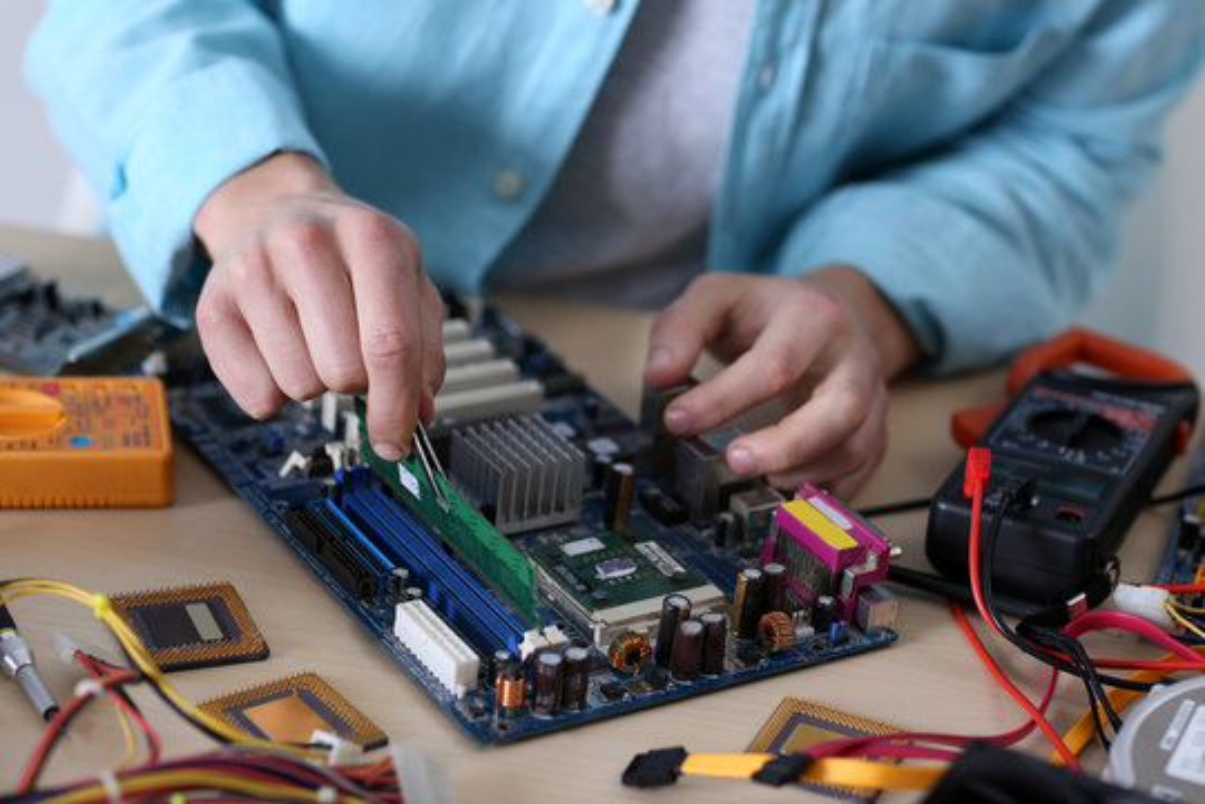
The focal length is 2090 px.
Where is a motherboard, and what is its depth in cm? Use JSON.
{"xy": [552, 546], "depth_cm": 81.1}
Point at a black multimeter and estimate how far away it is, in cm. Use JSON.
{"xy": [1069, 479], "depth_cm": 85.9}
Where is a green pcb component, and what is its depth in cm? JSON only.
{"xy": [458, 525], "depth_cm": 76.7}
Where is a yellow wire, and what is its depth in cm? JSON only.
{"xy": [820, 771], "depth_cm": 68.2}
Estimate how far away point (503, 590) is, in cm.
75.5
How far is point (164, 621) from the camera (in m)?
0.748
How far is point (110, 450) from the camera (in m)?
0.820
